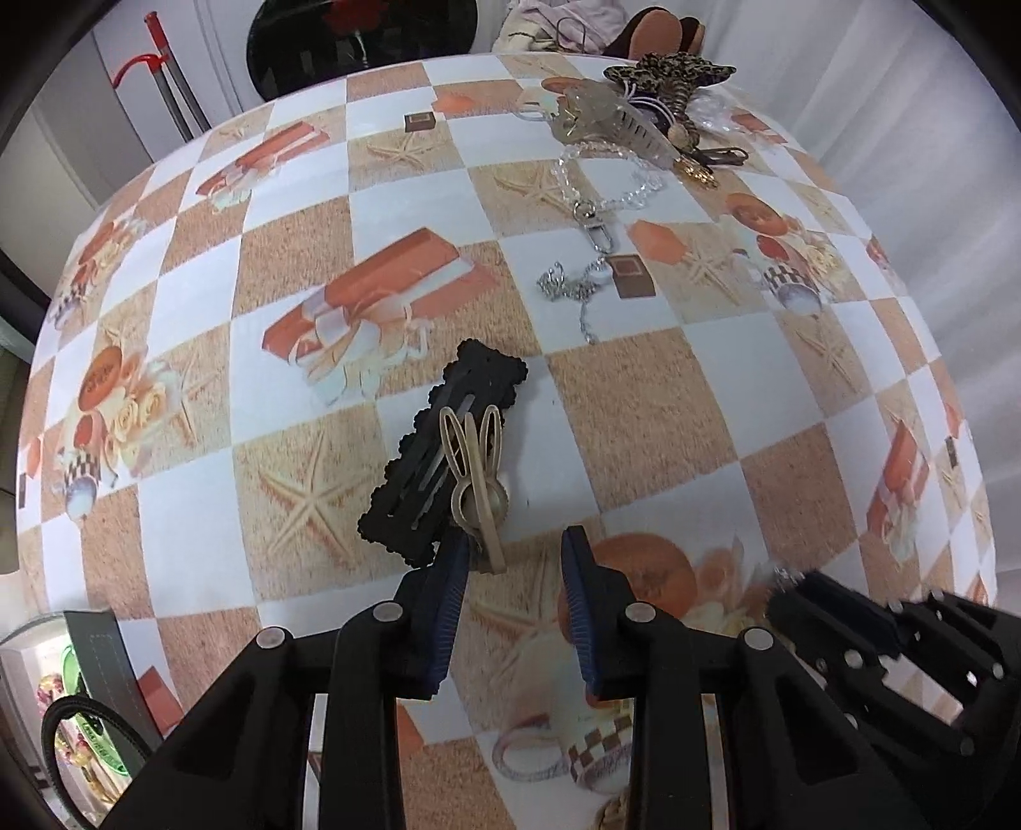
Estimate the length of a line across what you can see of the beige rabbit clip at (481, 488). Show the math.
Physical size ≈ 1.7 cm
Endpoints: (453, 491), (503, 487)
Size in the image = √((503 − 453)² + (491 − 487)²) = 50 px
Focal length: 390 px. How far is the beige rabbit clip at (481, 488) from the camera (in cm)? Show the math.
Distance = focal length × physical size ÷ size in the image = 390 × 1.7 ÷ 50 = 13.3 cm
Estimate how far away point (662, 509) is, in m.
0.14
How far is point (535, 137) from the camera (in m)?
0.19
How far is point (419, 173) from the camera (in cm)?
17.7
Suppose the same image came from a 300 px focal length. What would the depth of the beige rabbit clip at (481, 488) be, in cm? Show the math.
Distance = focal length × physical size ÷ size in the image = 300 × 1.7 ÷ 50 = 10.2 cm
